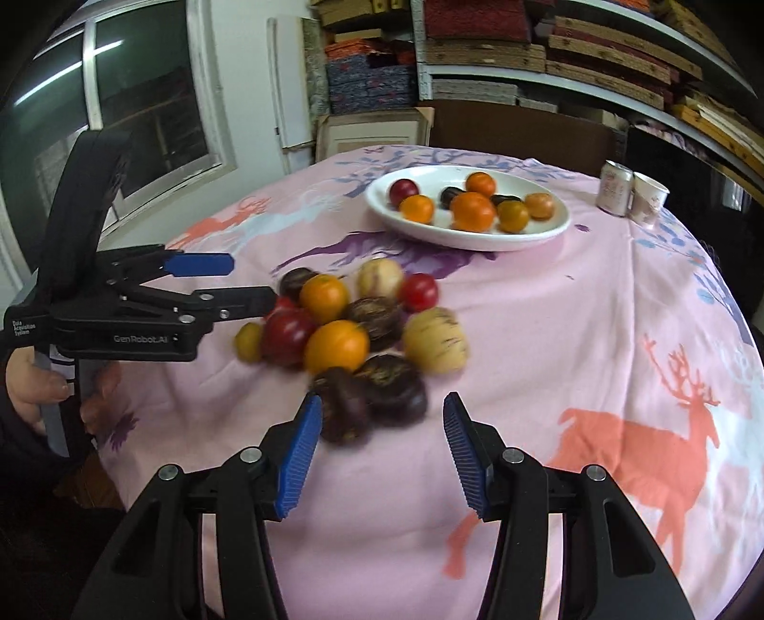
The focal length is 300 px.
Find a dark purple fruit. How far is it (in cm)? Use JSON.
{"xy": [340, 392], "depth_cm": 13.7}
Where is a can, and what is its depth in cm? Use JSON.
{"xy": [614, 197], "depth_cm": 34.9}
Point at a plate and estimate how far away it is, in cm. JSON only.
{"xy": [433, 179], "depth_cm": 40.7}
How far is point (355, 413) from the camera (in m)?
0.13
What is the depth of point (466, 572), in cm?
9.2
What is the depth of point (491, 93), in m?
0.92
